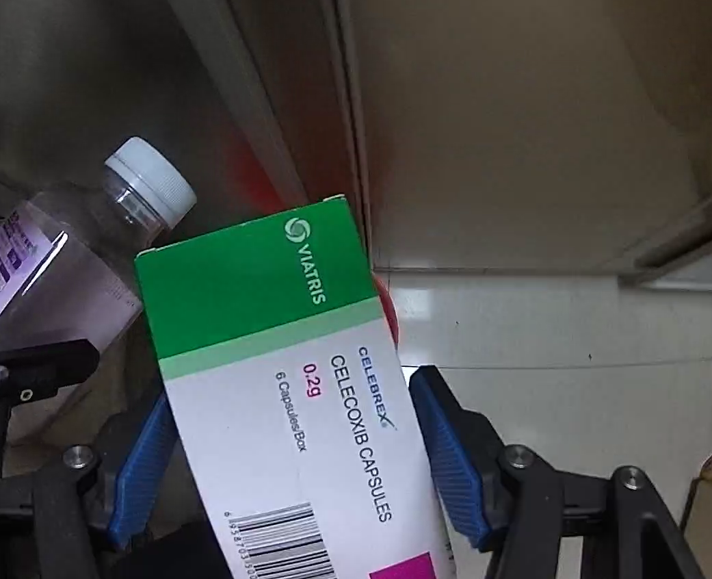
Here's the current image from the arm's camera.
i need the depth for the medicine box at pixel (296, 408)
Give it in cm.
That's 9.1 cm.
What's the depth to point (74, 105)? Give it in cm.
I'd estimate 19.6 cm.
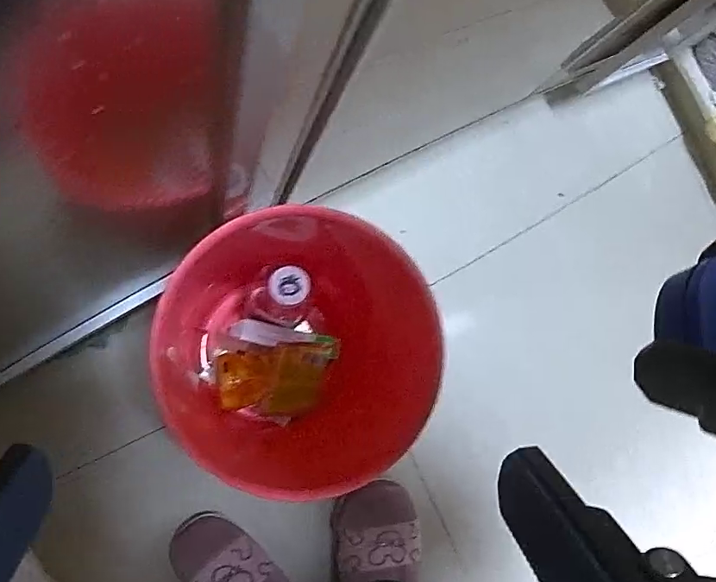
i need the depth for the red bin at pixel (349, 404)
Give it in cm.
That's 47.3 cm.
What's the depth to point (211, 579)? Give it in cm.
I'd estimate 47.6 cm.
